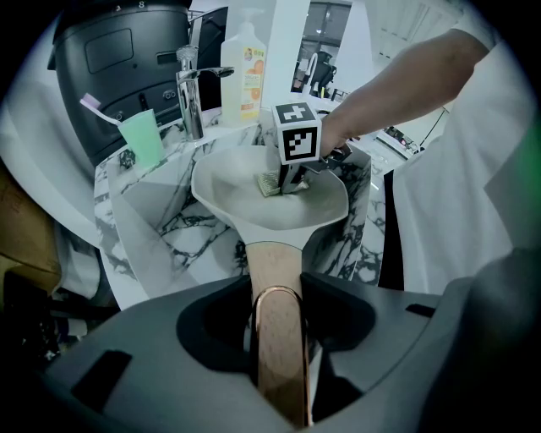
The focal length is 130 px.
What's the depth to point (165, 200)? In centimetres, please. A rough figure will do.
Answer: ~23 cm
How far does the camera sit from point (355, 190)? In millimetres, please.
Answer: ~232 mm
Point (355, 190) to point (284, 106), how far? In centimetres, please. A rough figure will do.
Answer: ~20 cm
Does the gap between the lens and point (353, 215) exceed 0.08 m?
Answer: yes
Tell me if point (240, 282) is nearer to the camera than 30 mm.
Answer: no
